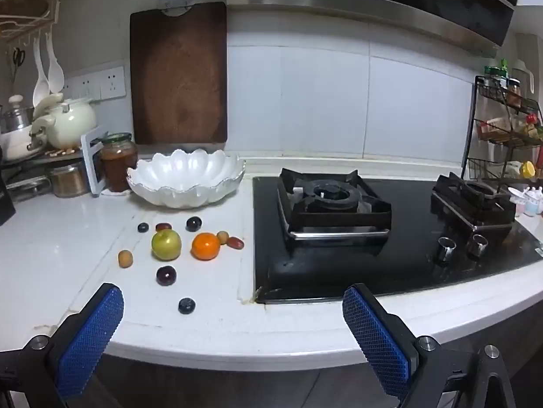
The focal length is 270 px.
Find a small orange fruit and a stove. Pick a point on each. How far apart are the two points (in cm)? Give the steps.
Small orange fruit: pixel (206, 244), depth ~ 41.3 cm
Stove: pixel (322, 240), depth ~ 45.5 cm
Difference in the image plane ~ 19.9 cm
Depth difference = 45.5 - 41.3 = 4.2 cm
Straight-line distance = sqrt(difference in the image plane**2 + depth difference**2) = sqrt(19.9**2 + 4.2**2) = 20.3 cm
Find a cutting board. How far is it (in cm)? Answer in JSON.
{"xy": [176, 55], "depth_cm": 62.6}
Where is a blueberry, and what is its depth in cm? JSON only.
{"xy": [186, 305], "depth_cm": 32.3}
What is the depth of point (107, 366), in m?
0.307
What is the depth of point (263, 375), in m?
0.287
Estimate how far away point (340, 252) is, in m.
0.421
